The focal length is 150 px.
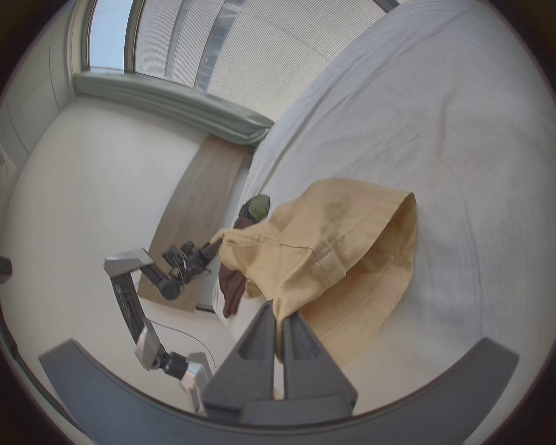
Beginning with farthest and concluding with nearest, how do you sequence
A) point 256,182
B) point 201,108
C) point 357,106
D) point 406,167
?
point 201,108
point 256,182
point 357,106
point 406,167

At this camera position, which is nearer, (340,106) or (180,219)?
(340,106)

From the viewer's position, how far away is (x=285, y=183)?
0.510 m

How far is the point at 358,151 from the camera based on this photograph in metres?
0.255

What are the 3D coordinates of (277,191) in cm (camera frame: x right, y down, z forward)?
(-0.4, -11.2, 54.4)

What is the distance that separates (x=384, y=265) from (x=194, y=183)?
1.210 m

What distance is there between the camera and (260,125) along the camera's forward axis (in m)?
1.160

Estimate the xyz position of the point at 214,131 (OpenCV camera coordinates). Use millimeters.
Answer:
(-571, -808, 1145)

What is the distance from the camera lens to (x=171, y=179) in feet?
3.255

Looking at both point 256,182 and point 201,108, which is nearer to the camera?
point 256,182

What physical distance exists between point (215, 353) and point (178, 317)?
1.095 ft

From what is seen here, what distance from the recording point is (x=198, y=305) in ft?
2.708

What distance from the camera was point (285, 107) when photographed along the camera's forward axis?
1073 millimetres

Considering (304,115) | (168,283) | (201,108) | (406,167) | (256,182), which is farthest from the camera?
(201,108)

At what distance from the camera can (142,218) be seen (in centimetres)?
82.0

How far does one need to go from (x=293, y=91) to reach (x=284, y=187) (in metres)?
1.014

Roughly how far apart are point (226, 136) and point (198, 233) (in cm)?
87.9

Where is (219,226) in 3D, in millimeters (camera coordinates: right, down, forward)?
(-431, 33, 1063)

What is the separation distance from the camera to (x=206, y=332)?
778mm

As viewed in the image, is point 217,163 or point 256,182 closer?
point 256,182

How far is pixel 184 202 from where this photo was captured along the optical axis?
95.5 cm

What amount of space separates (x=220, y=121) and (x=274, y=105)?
0.481m

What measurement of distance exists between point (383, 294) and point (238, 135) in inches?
55.46
